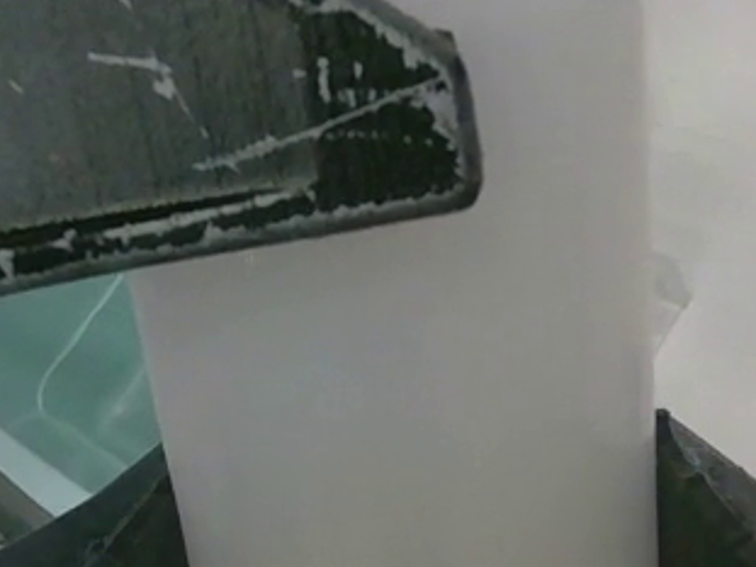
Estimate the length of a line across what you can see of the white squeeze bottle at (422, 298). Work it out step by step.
Physical size ~ 5.1 cm
Opposite edges: (137, 305), (648, 293)
Size in the image = sqrt((648 - 137)**2 + (305 - 293)**2) = 511 px
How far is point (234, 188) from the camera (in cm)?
8.1
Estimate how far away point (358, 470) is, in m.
0.099
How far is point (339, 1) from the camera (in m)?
0.081
